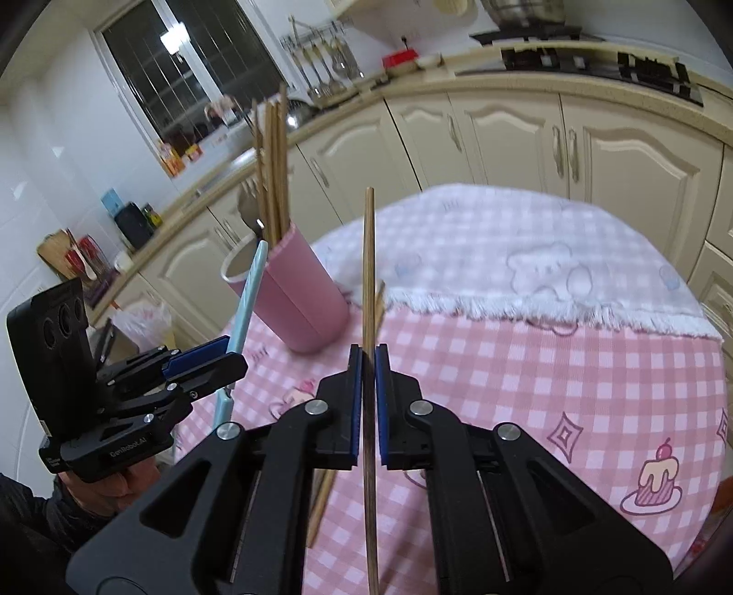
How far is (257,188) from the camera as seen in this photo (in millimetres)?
239

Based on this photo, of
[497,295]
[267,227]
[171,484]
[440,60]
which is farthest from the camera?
[440,60]

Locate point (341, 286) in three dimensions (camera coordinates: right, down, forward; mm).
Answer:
(-31, 5, 321)

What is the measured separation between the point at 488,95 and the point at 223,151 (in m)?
1.386

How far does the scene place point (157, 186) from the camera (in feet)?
3.963

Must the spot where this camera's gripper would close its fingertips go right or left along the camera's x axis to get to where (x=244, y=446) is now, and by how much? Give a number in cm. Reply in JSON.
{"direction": "left", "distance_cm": 3.5}

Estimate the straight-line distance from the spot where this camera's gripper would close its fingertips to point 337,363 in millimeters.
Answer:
131

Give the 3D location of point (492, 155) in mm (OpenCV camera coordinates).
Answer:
(389, -398, 769)

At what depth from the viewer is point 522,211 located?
27.9cm

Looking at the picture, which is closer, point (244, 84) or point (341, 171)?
point (341, 171)

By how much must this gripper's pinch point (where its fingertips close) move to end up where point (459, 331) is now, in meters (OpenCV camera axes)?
(0.073, 0.004, 0.092)

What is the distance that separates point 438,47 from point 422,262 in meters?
1.573

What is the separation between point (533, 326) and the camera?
0.630 feet

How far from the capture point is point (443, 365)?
20.7cm

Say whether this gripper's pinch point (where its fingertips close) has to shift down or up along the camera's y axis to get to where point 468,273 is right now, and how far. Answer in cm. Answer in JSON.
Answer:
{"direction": "up", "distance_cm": 4.5}

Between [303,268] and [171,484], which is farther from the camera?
[303,268]

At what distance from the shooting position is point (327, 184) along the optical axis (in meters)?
1.131

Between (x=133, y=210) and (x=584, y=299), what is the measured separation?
1.563m

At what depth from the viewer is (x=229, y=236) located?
1043 millimetres

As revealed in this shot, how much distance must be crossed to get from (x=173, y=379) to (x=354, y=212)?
3.894 ft

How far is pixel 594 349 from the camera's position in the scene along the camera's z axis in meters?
0.153

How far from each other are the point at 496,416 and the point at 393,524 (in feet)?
0.332

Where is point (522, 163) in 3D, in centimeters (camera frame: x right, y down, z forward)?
(44.1, -34.3, 67.8)

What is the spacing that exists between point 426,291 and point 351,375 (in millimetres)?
178

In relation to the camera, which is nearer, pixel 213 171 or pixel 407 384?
pixel 407 384

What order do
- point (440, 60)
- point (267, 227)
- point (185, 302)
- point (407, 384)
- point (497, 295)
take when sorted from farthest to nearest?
point (440, 60) > point (185, 302) > point (267, 227) > point (497, 295) > point (407, 384)

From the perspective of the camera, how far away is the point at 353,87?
1417mm
